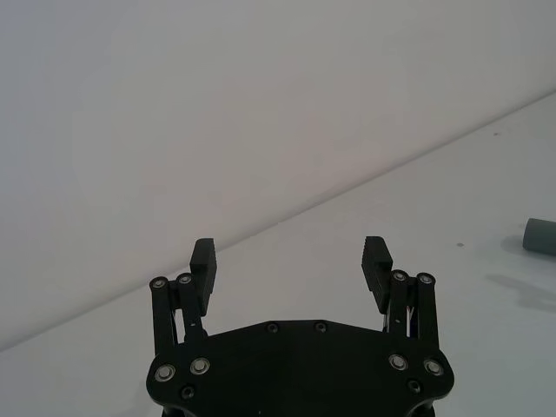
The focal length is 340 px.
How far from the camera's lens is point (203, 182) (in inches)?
14.10

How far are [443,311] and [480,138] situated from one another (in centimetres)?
31.0

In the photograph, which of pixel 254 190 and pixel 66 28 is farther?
pixel 254 190

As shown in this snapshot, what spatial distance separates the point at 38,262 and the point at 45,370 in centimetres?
9.9

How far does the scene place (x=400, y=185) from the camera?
42.5 centimetres

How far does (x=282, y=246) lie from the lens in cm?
38.8

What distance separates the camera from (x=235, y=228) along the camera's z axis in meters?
0.402

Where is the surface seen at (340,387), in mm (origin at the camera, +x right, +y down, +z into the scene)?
(17, 48, 91)

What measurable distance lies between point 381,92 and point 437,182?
12.9 centimetres

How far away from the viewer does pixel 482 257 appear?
306 mm

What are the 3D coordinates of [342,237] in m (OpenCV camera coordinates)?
(0.072, 0.031, 0.376)

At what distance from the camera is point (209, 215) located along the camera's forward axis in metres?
0.378

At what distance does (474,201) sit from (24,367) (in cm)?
47.8

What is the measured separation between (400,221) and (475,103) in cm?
25.7

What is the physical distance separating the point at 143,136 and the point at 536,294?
1.159 ft

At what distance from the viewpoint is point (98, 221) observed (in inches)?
12.90

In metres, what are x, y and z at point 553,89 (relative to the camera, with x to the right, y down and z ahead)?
(0.447, -0.194, 0.547)

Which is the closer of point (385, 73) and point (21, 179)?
point (21, 179)

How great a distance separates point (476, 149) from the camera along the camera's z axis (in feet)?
1.477

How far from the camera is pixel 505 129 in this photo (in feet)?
1.551
